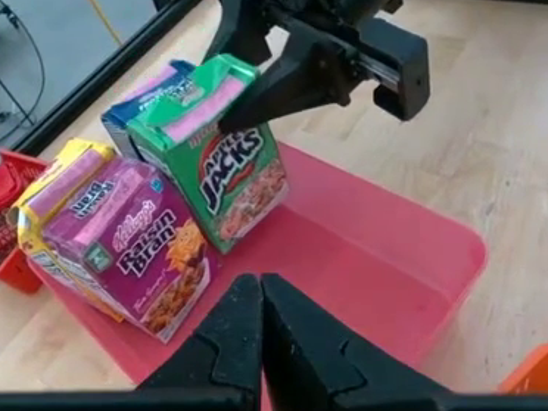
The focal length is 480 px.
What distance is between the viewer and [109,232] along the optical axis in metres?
0.26

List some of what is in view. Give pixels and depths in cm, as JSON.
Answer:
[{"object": "purple Raisin Bran carton", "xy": [142, 245], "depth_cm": 27.8}, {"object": "yellow carton", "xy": [55, 195], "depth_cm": 26.9}]

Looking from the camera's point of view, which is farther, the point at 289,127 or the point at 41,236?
the point at 289,127

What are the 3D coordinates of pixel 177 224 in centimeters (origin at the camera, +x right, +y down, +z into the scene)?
(-6.2, 1.2, 29.8)

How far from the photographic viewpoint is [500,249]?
1.128 feet

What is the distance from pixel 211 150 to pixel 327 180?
92 millimetres

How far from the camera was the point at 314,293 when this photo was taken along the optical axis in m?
0.34

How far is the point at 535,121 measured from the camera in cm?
40.8

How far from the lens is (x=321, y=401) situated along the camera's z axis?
66 mm

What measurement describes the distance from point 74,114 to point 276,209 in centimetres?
28.8

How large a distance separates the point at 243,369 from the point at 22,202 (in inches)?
9.56

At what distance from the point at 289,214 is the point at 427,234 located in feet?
0.39

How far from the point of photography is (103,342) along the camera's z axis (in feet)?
1.07

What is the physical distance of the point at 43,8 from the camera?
9.046 feet

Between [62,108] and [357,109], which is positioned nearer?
[357,109]

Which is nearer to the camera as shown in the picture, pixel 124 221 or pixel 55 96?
pixel 124 221

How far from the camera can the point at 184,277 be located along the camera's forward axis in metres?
0.33

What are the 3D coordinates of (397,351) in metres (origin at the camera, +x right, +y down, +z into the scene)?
(0.076, 0.092, 0.311)
